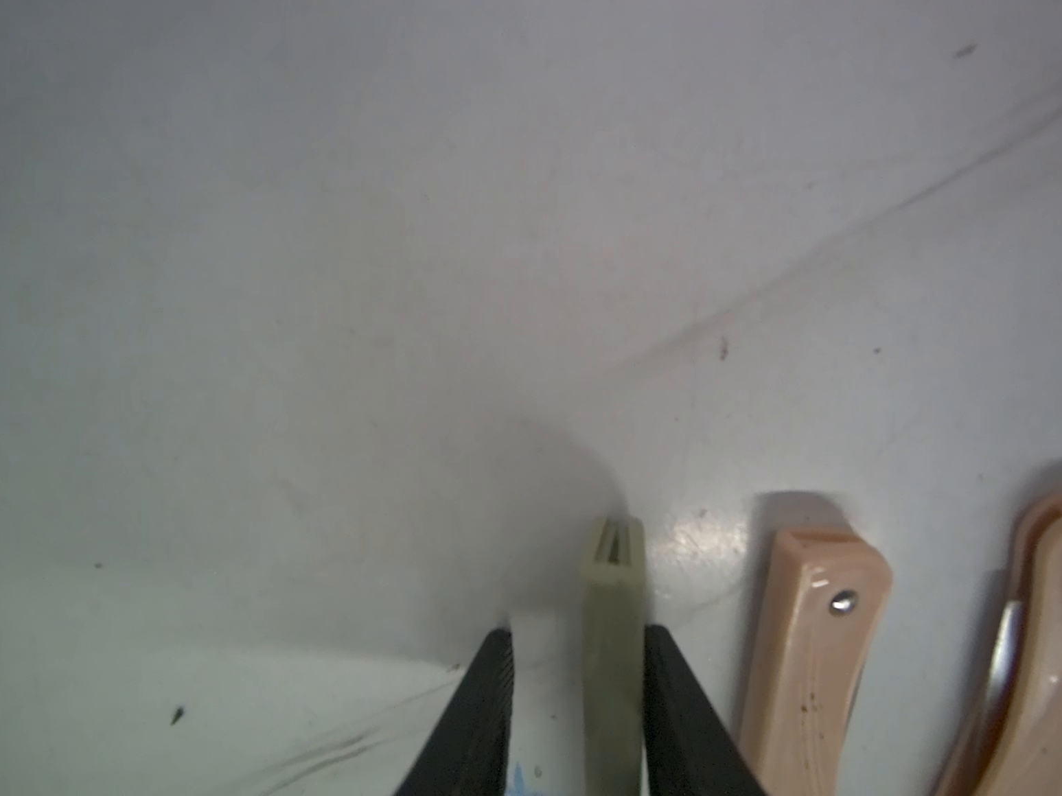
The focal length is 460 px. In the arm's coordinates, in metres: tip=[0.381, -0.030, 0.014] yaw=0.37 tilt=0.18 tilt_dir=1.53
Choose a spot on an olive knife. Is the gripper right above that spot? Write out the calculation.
Olive knife: pixel (614, 657)
Spot straight below the gripper: (560, 648)
Error right in the image ≈ 0.007 m
Error up in the image ≈ 0.016 m
Image right, in the arm's axes = (cos(yaw), sin(yaw)) = (cos(0.37), sin(0.37)) = (0.932, 0.362)
Image up, in the arm's axes = (-sin(yaw), cos(yaw)) = (-0.362, 0.932)
Move = error right · image right + error up · image up = 0.007 · (0.932, 0.362) + 0.016 · (-0.362, 0.932) = (0.001, 0.017) m
New position = tip + move = (0.381, -0.030) + (0.001, 0.017) = (0.382, -0.013) m
Distance to move = √(0.001² + 0.017²) = 0.017 m
Lined up (within 0.02 m)? 0.017 < 0.02, so yes
